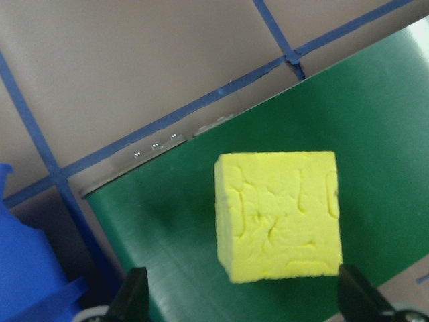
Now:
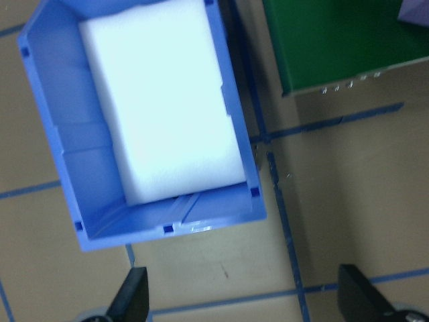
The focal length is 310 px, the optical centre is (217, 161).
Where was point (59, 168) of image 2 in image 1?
out of view
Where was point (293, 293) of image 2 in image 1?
out of view
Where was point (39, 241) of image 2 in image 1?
out of view
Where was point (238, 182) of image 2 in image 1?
out of view
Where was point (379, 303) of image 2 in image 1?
on the gripper
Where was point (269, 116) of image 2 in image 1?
out of view
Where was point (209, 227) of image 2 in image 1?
out of view
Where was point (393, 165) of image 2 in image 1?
out of view
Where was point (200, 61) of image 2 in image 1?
out of view
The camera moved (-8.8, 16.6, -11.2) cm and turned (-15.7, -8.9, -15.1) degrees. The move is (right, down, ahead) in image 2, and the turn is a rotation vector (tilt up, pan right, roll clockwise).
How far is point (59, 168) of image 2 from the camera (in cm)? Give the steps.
In image 1: out of view, so can't triangulate
Depth ≈ 32.2 cm
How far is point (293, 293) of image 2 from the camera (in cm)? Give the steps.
In image 1: out of view, so can't triangulate
Depth ≈ 46.1 cm
